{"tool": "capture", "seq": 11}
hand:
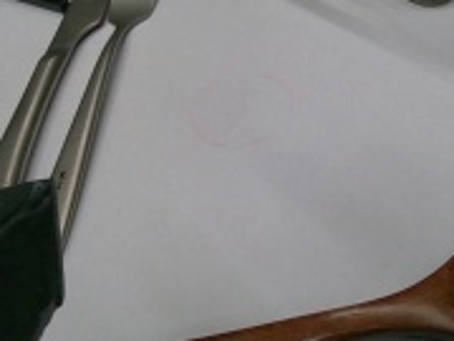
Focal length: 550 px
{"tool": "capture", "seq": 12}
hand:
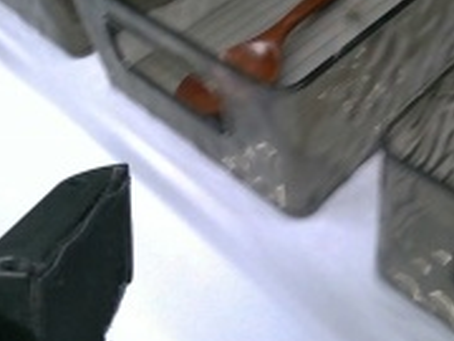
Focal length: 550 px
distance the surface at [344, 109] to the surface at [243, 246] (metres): 0.071
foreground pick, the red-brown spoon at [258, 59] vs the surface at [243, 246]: surface at [243, 246]
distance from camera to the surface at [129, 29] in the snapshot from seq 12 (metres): 0.236
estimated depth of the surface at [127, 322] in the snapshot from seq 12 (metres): 0.222
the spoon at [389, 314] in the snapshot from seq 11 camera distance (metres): 0.136
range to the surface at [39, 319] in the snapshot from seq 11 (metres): 0.082
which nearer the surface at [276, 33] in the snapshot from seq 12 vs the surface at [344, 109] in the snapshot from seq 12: surface at [344, 109] in the snapshot from seq 12
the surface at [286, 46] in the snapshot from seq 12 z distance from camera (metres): 0.311
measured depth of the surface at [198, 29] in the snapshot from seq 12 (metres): 0.337
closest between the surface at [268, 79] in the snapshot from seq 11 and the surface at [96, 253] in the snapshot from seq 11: surface at [96, 253] in the snapshot from seq 11
